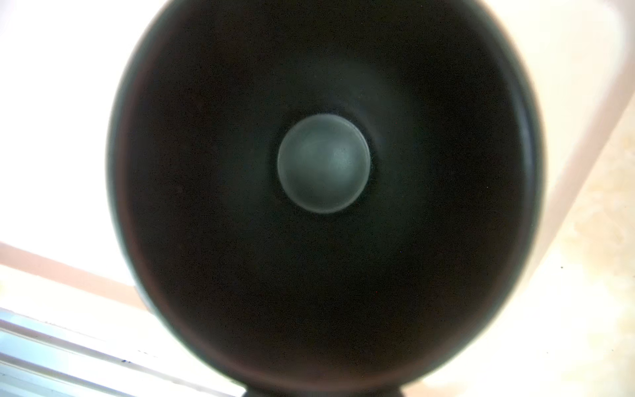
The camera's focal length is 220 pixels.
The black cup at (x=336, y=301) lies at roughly 76 millimeters from the camera.
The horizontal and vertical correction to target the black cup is 6 millimeters to the right and 22 millimeters up.
